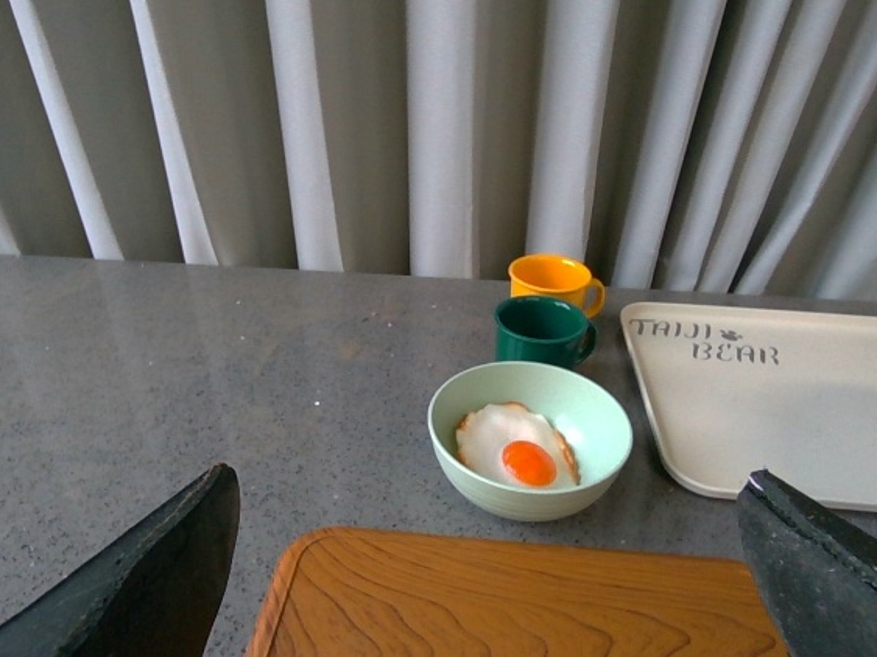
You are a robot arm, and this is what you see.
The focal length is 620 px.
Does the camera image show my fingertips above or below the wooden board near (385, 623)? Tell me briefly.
In the camera image, the fingertips are above the wooden board near (385, 623).
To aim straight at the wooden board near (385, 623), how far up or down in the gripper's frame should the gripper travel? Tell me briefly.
Target offset 20.8 cm down.
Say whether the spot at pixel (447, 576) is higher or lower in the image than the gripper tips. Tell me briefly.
In the image, the spot at pixel (447, 576) appears lower than the gripper tips.
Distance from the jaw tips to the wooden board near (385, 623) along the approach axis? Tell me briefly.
Around 12.9 cm forward.
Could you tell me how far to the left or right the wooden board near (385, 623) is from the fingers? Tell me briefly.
About 3.0 cm to the left, I think.
